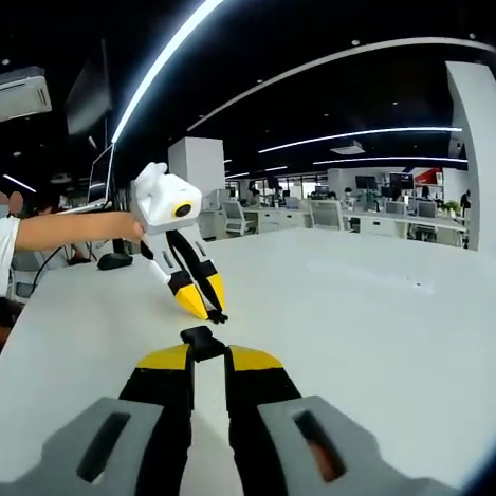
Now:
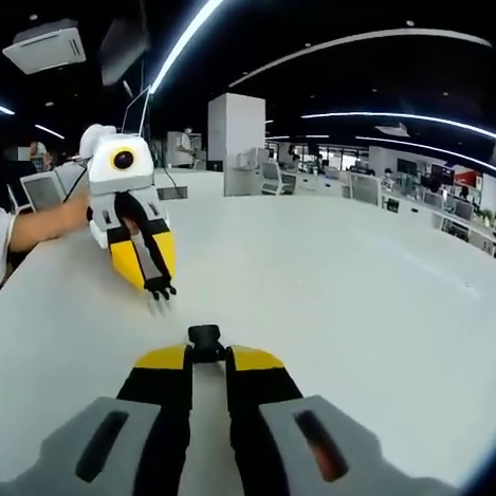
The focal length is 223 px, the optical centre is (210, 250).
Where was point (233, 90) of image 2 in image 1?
[191, 134]
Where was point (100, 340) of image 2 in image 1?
[103, 373]
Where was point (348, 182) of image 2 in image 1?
[309, 210]
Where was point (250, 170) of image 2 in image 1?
[213, 212]
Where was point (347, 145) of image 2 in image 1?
[305, 172]
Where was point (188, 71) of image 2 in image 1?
[148, 118]
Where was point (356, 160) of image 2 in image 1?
[316, 185]
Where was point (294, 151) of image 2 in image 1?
[254, 187]
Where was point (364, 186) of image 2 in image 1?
[325, 211]
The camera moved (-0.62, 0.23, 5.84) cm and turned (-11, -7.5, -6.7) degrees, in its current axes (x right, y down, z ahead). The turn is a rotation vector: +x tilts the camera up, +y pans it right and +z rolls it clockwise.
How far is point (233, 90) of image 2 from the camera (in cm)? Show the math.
In image 1: (191, 134)
Lens distortion: too large to triangulate
Depth ≈ 411.7 cm
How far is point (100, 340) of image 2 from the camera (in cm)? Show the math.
In image 1: (103, 373)
Lens distortion: too large to triangulate
Depth ≈ 14.4 cm
